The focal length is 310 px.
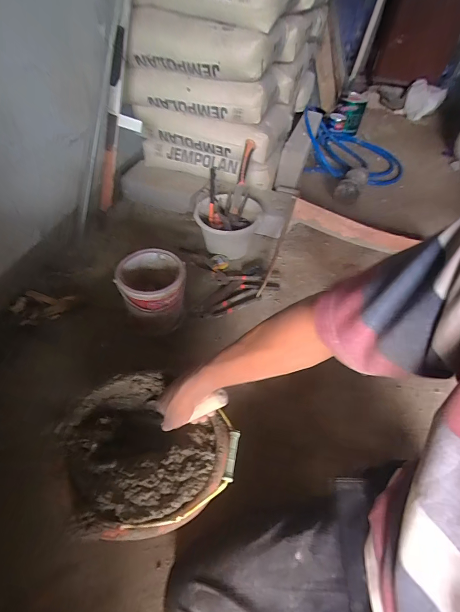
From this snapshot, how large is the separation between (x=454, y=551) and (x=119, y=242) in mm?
1184

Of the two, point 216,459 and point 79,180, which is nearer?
point 216,459

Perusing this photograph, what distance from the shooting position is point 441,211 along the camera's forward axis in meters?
1.451

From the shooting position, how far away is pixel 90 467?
0.516 metres

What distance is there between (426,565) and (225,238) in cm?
88.7

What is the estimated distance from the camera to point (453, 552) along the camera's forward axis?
0.813ft

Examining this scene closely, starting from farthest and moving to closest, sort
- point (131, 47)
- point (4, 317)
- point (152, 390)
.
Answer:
point (131, 47) → point (4, 317) → point (152, 390)

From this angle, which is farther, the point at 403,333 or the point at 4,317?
the point at 4,317

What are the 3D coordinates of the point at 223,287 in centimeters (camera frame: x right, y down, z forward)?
(-2.2, -6.1, 104.2)

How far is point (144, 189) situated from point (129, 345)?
0.749 metres

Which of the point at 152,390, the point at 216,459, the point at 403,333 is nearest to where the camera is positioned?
the point at 403,333

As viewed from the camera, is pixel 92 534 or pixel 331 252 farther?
pixel 331 252

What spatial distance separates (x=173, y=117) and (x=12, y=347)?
0.923 metres

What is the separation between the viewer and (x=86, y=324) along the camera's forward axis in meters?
0.889

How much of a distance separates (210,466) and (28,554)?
372mm

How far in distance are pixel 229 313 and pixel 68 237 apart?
0.628 m

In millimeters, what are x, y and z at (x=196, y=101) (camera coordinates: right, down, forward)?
(-113, -689, 1052)

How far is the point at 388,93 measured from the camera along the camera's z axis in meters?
1.928

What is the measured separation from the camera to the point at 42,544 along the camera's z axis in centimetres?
57.3

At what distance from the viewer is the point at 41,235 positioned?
3.381 feet

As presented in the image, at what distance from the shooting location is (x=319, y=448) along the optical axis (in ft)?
2.430

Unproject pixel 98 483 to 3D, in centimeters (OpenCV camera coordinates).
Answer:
(-20.8, 28.2, 49.4)

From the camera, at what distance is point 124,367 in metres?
0.840
